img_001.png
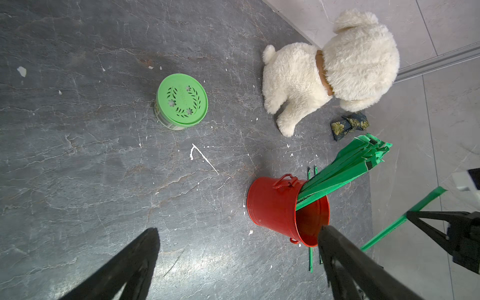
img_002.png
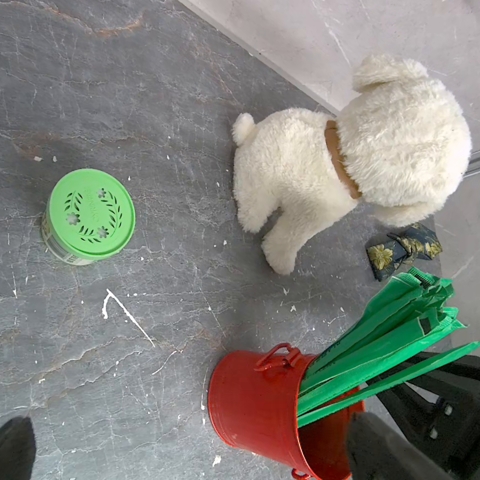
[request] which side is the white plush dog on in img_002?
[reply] Right
